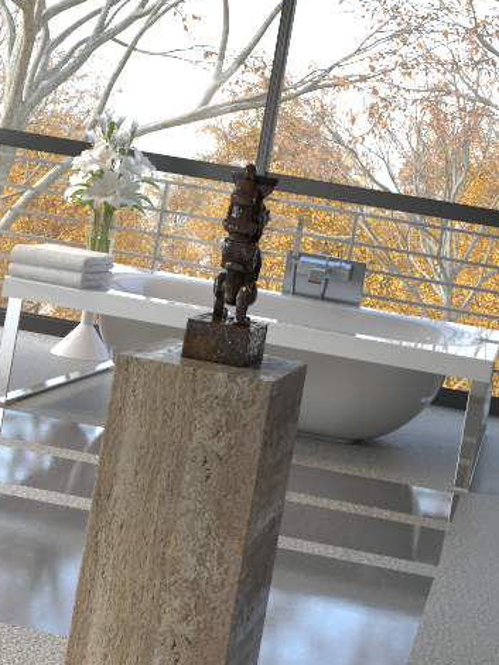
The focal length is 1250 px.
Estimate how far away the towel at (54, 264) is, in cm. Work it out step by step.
Endpoints: (11, 258), (112, 273)
Real size ≈ 41.2 cm
Apparent size = sqrt((112 - 11)^2 + (273 - 258)^2) = 102 px
Distance = focal length * real size / apparent size = 1250 * 41.2 / 102 = 504.9 cm
